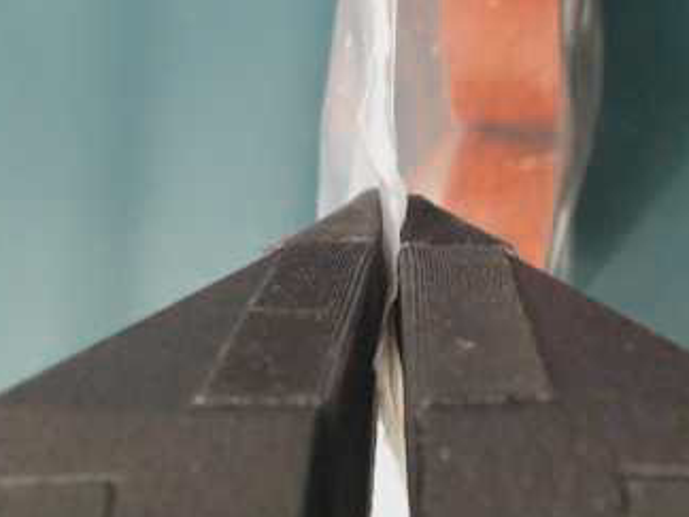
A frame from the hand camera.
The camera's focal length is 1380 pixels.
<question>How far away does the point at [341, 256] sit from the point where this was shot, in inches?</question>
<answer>Roughly 5in.</answer>
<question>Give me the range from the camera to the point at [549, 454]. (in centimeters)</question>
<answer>8cm from the camera.</answer>
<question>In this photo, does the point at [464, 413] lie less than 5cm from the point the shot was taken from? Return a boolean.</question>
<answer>false</answer>
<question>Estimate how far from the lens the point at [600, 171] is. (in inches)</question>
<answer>13in from the camera.</answer>
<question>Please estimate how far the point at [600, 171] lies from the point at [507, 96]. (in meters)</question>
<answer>~0.11m</answer>
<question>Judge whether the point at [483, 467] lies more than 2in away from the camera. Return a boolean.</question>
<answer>true</answer>
